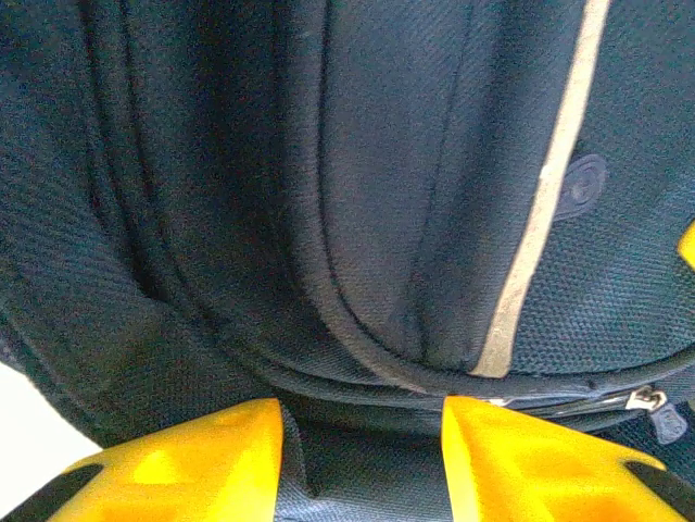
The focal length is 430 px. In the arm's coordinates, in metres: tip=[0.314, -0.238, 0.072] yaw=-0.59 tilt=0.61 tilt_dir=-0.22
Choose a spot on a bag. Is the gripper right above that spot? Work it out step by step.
Bag: at (293, 200)
Going straight down, the gripper lands at: (341, 406)
Offset right in the image: about -0.011 m
Offset up in the image: about 0.048 m
Image right, in the arm's axes = (cos(yaw), sin(yaw)) = (cos(-0.59), sin(-0.59)) = (0.831, -0.556)
Image up, in the arm's axes = (-sin(yaw), cos(yaw)) = (0.556, 0.831)
Move = offset right * image right + offset up * image up = -0.011 * (0.831, -0.556) + 0.048 * (0.556, 0.831) = (0.018, 0.046) m
Target = tip + move = (0.314, -0.238) + (0.018, 0.046) = (0.332, -0.192) m
Distance to move = sqrt(0.018^2 + 0.046^2) = 0.049 m
Lined up (within 0.02 m)? 0.049 >= 0.02, so no
